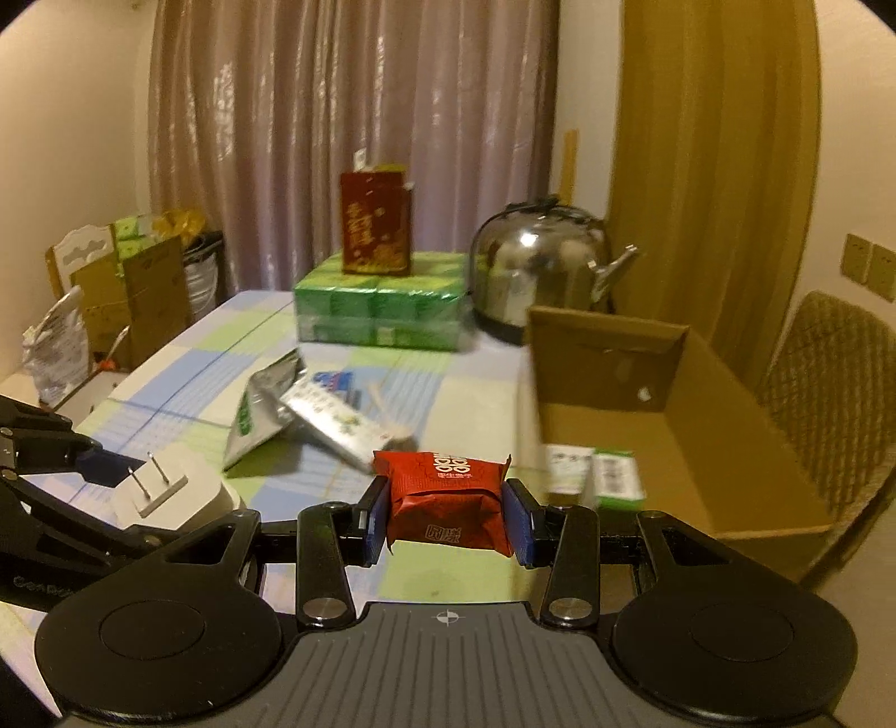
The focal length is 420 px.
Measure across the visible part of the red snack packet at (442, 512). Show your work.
Real span ≈ 3.0 cm
Opposite edges: (440, 544), (447, 456)
Span in the image = √((447 − 440)² + (544 − 456)²) = 88 px
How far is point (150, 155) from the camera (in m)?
1.39
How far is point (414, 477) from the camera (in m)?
0.14
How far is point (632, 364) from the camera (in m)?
0.48
